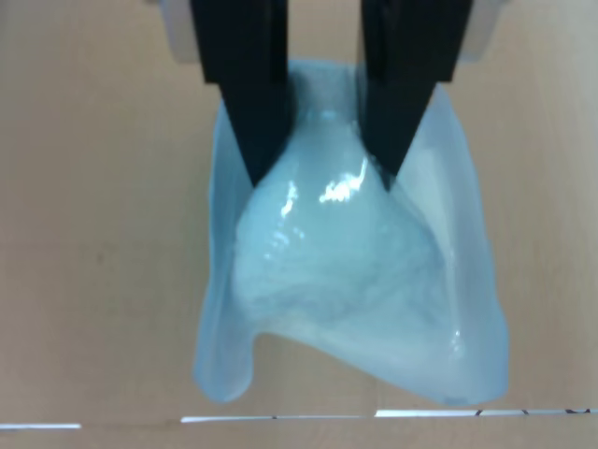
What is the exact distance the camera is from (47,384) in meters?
0.241

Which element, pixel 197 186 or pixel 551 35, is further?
pixel 551 35

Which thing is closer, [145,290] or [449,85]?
[145,290]

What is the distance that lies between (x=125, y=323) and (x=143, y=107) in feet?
0.355

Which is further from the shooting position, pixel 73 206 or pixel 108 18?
pixel 108 18

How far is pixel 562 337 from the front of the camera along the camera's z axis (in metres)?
0.261

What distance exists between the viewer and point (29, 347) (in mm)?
246

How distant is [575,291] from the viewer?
269 millimetres

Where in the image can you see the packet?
[347, 282]

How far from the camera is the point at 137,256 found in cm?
26.2

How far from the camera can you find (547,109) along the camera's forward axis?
0.304 meters

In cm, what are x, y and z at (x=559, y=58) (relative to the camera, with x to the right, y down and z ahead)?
(14.0, -8.9, 31.6)

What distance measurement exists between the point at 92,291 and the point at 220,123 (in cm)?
10.0

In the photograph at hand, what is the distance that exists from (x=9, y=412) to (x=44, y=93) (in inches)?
5.95

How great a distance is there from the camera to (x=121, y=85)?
293mm

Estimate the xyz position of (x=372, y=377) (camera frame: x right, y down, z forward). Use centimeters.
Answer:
(3.0, 6.6, 24.7)

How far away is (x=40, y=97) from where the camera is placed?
0.942 feet

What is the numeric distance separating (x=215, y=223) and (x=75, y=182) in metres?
0.069
